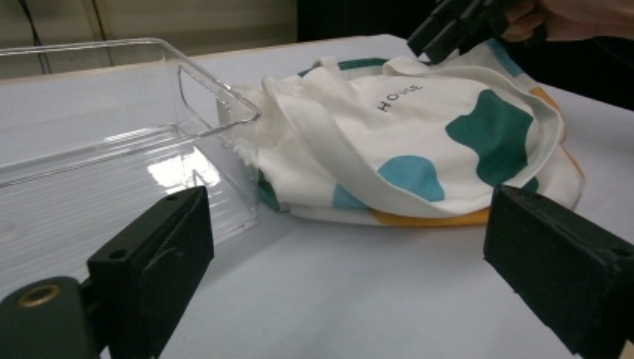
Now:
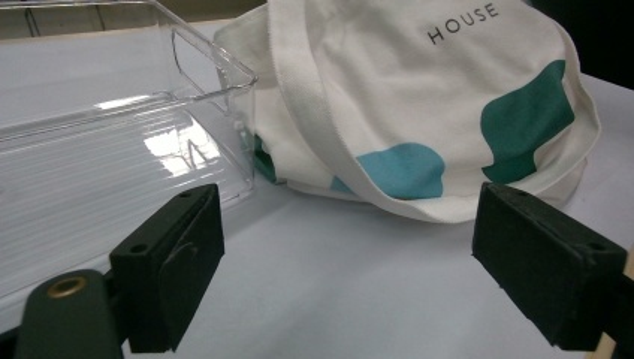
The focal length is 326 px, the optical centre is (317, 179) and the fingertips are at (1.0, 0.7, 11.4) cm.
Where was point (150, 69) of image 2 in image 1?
[156, 102]
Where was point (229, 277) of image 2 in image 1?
[234, 307]
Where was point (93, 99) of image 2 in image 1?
[101, 133]
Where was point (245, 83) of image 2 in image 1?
[250, 117]
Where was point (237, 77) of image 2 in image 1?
[241, 111]
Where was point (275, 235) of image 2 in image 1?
[280, 261]
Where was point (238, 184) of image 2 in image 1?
[242, 214]
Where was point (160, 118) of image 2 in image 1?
[167, 152]
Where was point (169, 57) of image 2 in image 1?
[175, 91]
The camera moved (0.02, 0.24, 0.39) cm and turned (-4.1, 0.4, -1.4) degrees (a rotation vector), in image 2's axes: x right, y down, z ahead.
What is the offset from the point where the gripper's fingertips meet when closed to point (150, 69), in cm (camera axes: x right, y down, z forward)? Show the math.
Match in image 1: (156, 102)
Lens distortion: small
With the camera's turn undone = (156, 102) rotated by (4.1, -0.4, 1.4) degrees = (152, 73)
Disparity in y = 73 - 69 = 4 px, too small to triangulate
Depth by eye ~ 28.3 cm
Right of the camera ~ -14.6 cm
Down from the camera ~ -9.7 cm
From the fingertips = (right, down, depth) - fingertips = (-14.6, -9.7, 28.3) - (1.0, 0.7, 11.4) = (-15.6, -10.4, 16.9) cm
Between the fingers? no
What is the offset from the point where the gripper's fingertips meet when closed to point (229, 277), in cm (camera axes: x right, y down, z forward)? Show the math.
Match in image 1: (234, 307)
Lens distortion: small
With the camera's turn undone = (234, 307) rotated by (4.1, -0.4, 1.4) degrees = (231, 279)
Disparity in x = 231 - 229 = 2 px, too small to triangulate
Depth by eye ~ 16.8 cm
Right of the camera = (x - centre x) * depth / focal length = (229 - 317) * 16.8 / 326 = -4.5 cm
Down from the camera = (y - centre y) * depth / focal length = (277 - 179) * 16.8 / 326 = 5.1 cm
From the fingertips = (right, down, depth) - fingertips = (-4.5, 5.1, 16.8) - (1.0, 0.7, 11.4) = (-5.5, 4.4, 5.4) cm
Between the fingers? no
